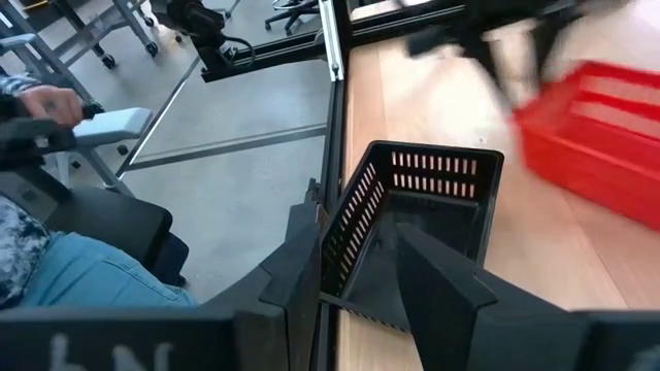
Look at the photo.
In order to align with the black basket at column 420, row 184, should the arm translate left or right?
right
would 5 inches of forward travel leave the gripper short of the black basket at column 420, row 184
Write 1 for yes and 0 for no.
1
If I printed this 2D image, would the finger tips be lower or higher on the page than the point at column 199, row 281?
higher
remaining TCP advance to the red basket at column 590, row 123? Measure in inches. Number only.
9.5
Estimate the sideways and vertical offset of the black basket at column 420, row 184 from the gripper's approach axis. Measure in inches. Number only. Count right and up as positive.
3.1, -2.3
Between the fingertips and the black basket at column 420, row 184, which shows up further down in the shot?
the fingertips
